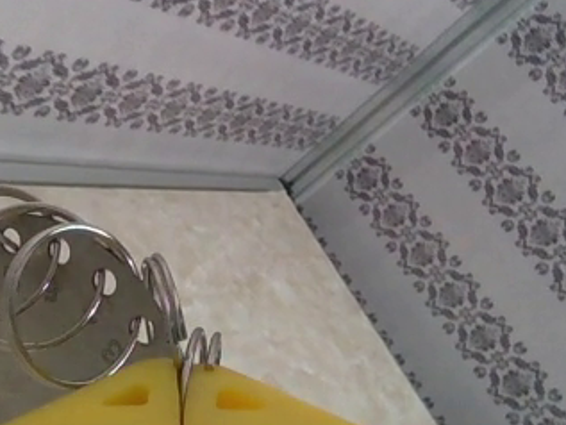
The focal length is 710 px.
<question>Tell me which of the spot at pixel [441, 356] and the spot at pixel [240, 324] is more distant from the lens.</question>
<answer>The spot at pixel [441, 356].</answer>
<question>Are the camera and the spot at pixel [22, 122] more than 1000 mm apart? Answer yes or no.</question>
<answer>No.</answer>
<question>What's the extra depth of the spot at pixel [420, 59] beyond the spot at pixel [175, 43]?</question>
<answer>319 mm.</answer>
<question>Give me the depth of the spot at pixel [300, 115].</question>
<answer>864 mm.</answer>
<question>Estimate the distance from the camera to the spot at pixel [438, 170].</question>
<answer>923 mm.</answer>
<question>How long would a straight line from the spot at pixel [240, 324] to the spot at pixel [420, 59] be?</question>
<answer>438 mm.</answer>
